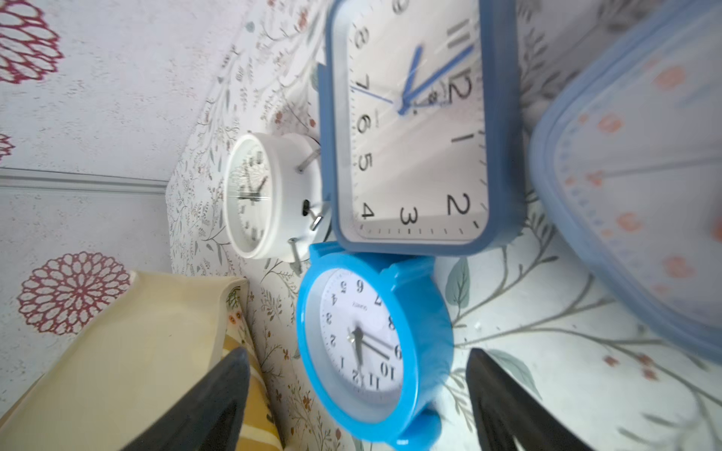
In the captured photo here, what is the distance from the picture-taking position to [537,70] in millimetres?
119

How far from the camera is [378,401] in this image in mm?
158

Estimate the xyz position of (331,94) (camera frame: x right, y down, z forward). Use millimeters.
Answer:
(-17, -77, 164)

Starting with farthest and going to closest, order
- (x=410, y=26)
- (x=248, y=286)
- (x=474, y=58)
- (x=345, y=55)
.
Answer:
(x=248, y=286) → (x=345, y=55) → (x=410, y=26) → (x=474, y=58)

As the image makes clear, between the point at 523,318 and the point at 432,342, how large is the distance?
1.83 inches

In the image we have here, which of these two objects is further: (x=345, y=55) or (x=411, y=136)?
(x=345, y=55)

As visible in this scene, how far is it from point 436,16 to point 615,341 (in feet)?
0.51

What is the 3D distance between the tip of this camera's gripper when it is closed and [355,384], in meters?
0.10

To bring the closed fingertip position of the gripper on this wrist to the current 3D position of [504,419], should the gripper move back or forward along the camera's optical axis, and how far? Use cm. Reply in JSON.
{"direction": "back", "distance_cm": 2.2}

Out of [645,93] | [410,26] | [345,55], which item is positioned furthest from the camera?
[345,55]

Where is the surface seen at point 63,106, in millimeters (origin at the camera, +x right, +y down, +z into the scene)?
(-510, -185, 436)

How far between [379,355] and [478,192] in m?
0.11

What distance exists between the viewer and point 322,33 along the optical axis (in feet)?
0.74

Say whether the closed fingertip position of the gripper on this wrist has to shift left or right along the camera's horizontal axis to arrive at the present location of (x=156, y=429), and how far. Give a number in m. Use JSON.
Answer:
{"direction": "left", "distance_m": 0.049}

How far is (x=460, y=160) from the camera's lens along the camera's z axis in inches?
4.61

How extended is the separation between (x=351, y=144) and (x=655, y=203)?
5.38 inches

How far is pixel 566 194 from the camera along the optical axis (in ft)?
0.29

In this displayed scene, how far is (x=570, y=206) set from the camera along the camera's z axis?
0.291 ft

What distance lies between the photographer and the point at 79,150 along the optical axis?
536mm

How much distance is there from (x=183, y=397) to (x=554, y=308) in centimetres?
14.9

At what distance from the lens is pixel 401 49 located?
13.8cm

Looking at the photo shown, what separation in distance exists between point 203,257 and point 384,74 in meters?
0.47

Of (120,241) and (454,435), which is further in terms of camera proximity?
(120,241)

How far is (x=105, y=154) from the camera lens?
56.5cm

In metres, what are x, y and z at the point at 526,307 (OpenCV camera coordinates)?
(0.084, 0.040, 0.125)

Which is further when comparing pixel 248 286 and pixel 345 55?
pixel 248 286

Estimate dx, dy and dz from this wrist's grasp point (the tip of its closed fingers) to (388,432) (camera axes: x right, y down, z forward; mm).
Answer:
(16, 58, 43)
